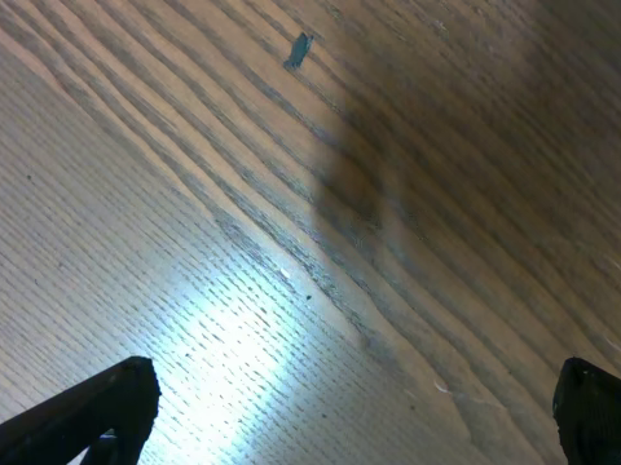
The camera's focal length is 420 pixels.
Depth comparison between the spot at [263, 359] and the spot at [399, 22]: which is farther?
Between the spot at [263, 359] and the spot at [399, 22], the more distant from the lens is the spot at [263, 359].
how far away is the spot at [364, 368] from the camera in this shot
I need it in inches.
From the viewpoint of this photo, the spot at [364, 368] is 7.0 in away.
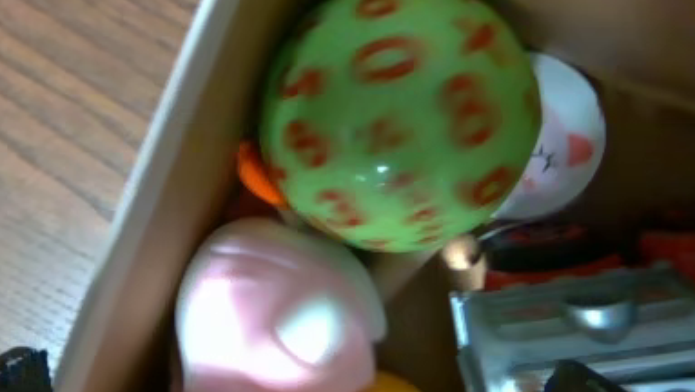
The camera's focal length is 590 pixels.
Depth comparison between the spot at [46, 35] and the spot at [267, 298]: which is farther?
Between the spot at [46, 35] and the spot at [267, 298], the more distant from the lens is the spot at [46, 35].
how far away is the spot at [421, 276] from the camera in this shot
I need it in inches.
From the viewpoint of this photo, the spot at [421, 276] is 7.6 in away.
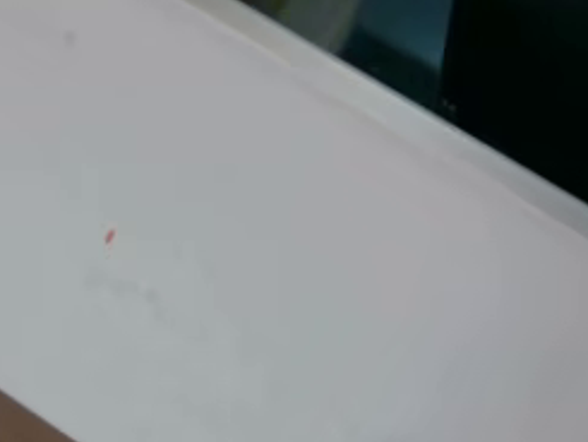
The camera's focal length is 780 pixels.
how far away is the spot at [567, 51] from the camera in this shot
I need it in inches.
From the viewpoint of this photo, the spot at [567, 51] is 27.3 in away.
